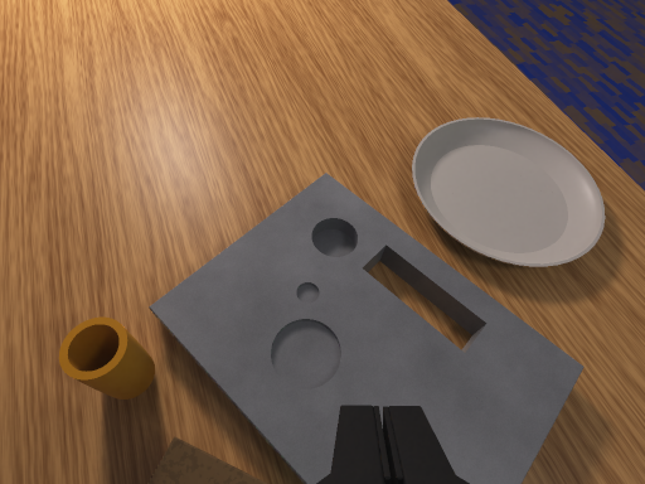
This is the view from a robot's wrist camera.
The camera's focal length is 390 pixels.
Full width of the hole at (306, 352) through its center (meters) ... 0.040
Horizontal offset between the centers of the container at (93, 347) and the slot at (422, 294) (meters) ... 0.183
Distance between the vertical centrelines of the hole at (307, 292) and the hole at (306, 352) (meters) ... 0.037
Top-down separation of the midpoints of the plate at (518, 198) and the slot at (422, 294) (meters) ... 0.134
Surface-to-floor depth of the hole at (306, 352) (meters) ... 0.004
